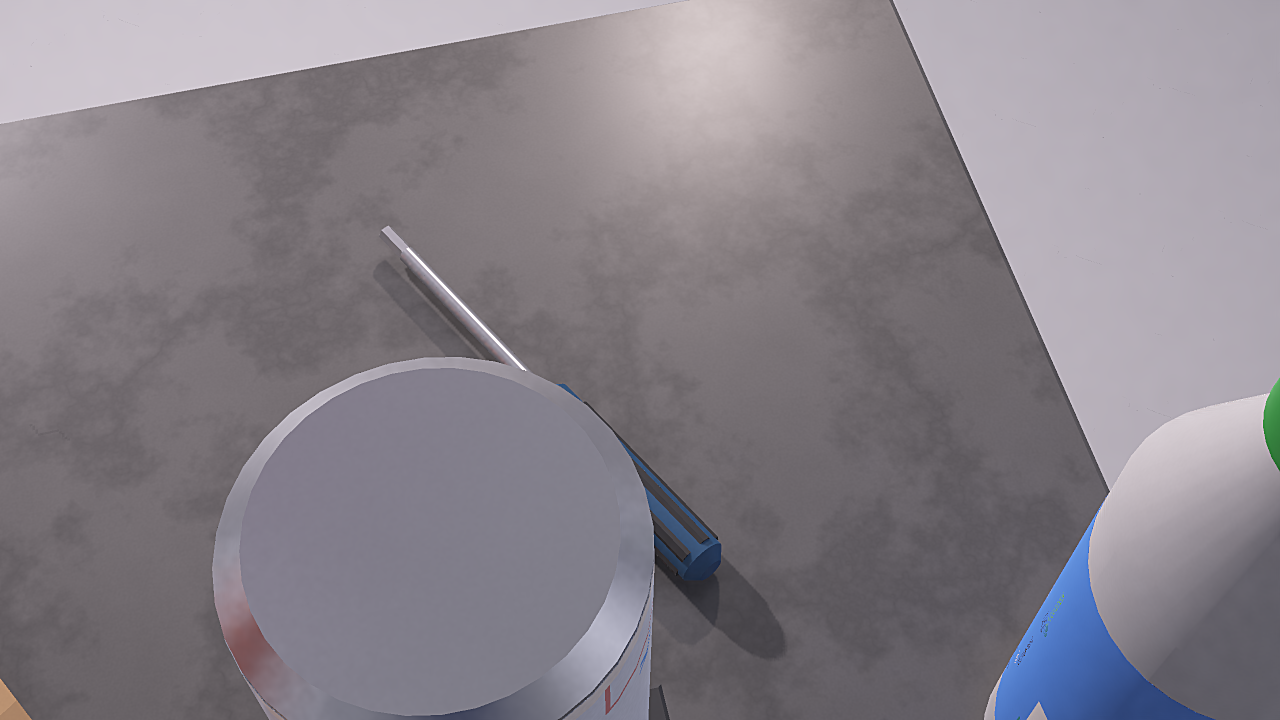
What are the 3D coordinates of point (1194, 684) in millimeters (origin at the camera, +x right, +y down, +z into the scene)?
(95, 56, 275)

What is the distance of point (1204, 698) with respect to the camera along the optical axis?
277 millimetres

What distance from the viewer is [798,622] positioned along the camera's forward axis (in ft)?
1.307

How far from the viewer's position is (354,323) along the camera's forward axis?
1.451 ft

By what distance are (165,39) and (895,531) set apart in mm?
1374

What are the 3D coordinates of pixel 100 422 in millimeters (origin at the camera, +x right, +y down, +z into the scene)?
(-144, 17, 426)

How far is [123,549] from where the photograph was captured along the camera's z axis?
40.7 centimetres

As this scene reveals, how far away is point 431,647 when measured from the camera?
182 mm

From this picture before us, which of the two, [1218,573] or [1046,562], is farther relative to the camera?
[1046,562]

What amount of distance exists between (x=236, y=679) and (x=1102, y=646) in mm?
208

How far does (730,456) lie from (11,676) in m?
0.187

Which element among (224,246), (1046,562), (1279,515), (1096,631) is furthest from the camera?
(224,246)

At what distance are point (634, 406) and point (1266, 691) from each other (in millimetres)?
199

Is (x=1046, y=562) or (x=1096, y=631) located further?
(x=1046, y=562)

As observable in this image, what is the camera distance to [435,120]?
18.86 inches

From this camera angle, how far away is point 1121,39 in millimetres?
1628

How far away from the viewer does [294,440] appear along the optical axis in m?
0.195

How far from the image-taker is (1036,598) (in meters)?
0.402

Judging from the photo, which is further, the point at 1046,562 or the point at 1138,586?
the point at 1046,562

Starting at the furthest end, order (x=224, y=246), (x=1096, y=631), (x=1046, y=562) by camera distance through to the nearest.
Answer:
(x=224, y=246)
(x=1046, y=562)
(x=1096, y=631)

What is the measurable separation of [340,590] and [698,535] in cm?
21.6

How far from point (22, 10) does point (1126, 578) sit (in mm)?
1586

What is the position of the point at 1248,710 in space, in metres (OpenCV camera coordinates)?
(0.104, 0.060, 0.275)
